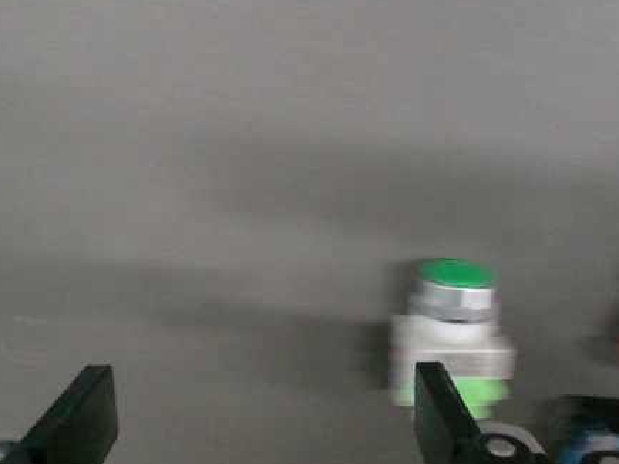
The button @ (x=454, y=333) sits 228mm from the camera.
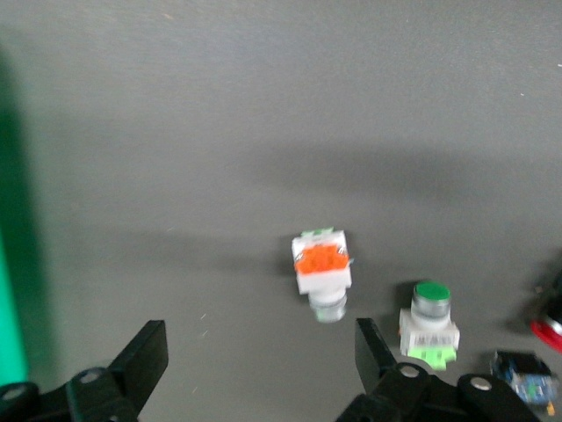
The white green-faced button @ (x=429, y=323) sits 250mm from the camera.
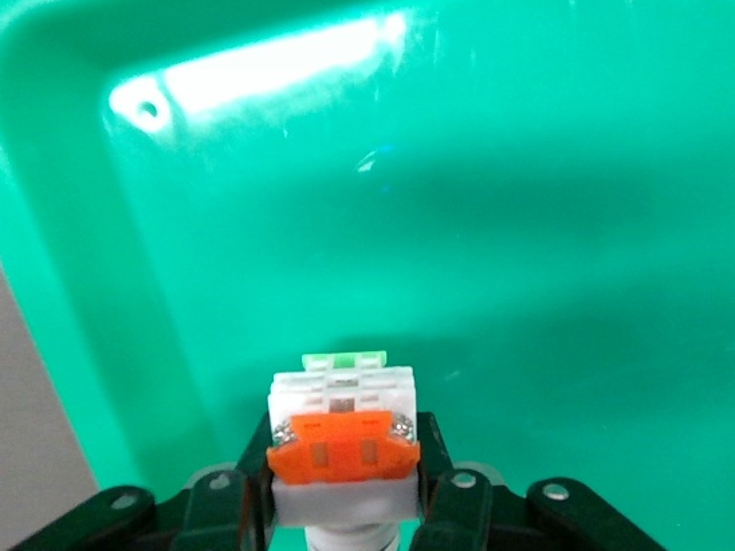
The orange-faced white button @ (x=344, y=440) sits 120mm from the camera.
